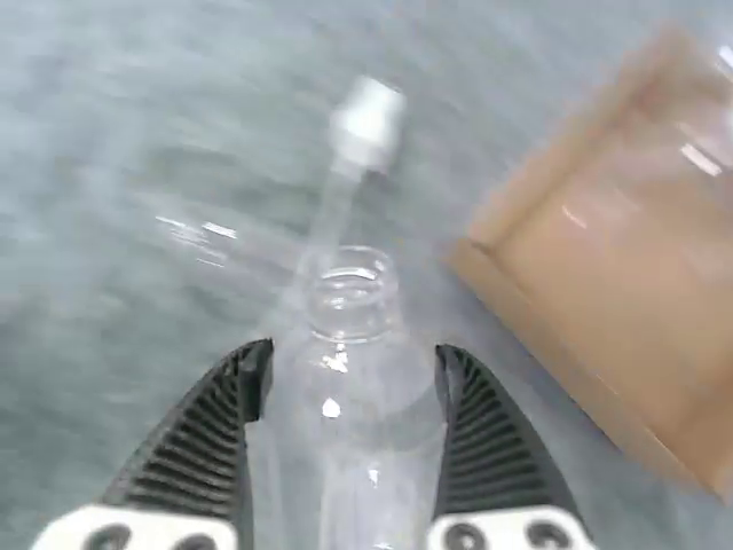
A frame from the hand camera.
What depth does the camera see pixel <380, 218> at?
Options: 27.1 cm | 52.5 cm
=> 27.1 cm
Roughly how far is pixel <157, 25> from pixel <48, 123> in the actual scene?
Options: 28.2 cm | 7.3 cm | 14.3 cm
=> 7.3 cm
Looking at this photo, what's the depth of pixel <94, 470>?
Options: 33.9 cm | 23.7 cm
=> 23.7 cm
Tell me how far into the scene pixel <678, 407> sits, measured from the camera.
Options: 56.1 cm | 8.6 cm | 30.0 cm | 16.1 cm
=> 30.0 cm
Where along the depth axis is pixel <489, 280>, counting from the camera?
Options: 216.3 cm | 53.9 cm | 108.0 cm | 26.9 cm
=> 26.9 cm
